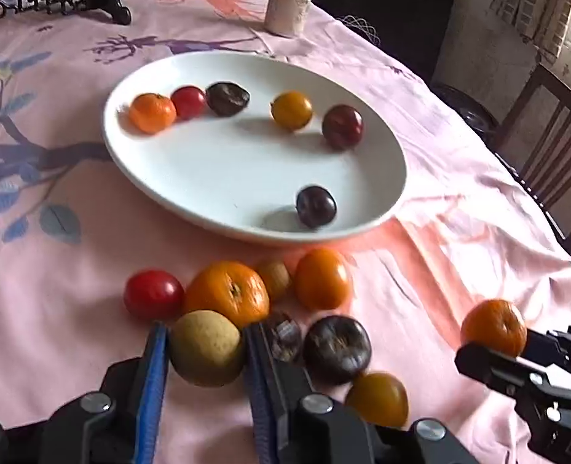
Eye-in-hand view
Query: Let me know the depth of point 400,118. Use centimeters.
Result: 44 cm.
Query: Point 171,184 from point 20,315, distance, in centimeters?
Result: 14 cm.
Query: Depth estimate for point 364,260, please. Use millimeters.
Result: 276 mm.
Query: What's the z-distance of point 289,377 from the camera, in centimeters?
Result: 9 cm.
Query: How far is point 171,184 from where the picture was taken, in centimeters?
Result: 26 cm.
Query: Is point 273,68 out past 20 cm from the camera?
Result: Yes.
